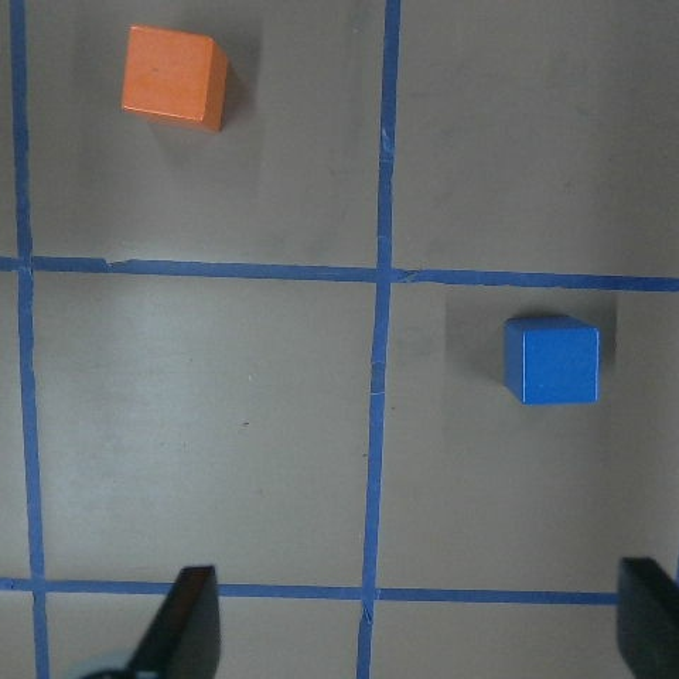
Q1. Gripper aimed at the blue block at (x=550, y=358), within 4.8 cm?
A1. Nope.

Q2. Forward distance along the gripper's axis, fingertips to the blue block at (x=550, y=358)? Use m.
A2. The blue block at (x=550, y=358): 0.257 m.

